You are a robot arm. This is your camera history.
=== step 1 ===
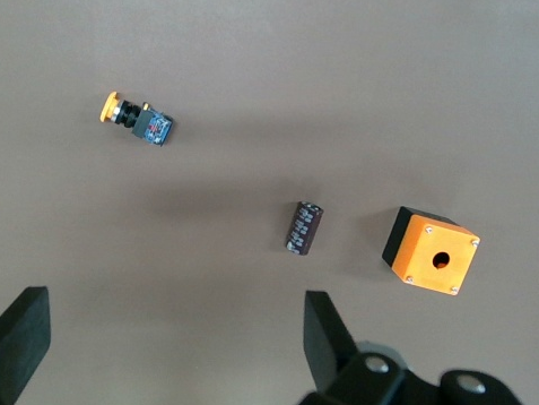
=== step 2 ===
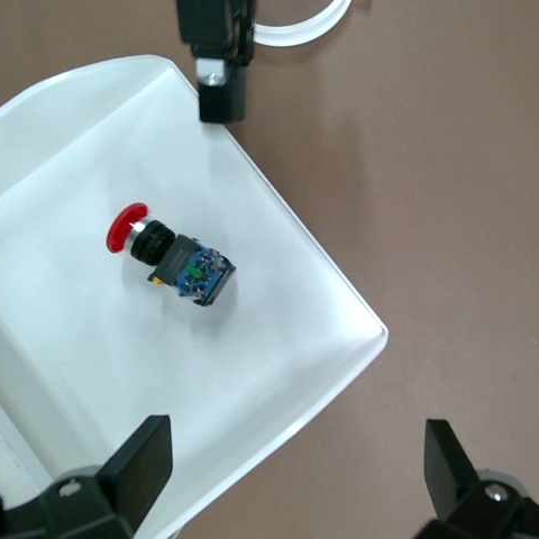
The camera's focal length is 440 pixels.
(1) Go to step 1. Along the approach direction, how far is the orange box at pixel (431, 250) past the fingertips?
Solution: 13.2 in
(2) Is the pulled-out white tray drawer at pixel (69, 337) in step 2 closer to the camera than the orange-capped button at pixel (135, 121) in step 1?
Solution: yes
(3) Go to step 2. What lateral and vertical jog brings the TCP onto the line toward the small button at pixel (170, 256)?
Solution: left by 3.6 in / up by 2.2 in
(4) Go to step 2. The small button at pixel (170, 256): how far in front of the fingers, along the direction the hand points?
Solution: 4.9 in
